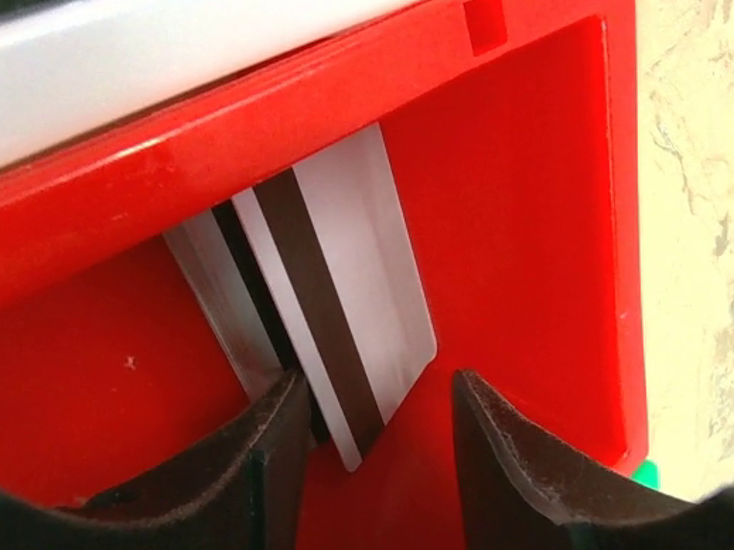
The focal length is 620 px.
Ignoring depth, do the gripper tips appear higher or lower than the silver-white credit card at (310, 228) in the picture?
In the picture, the gripper tips appear lower than the silver-white credit card at (310, 228).

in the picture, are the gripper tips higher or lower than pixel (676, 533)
In the picture, the gripper tips appear higher than pixel (676, 533).

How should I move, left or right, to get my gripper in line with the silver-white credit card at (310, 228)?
Left.

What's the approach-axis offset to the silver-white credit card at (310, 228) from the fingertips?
Estimated 2.5 centimeters.

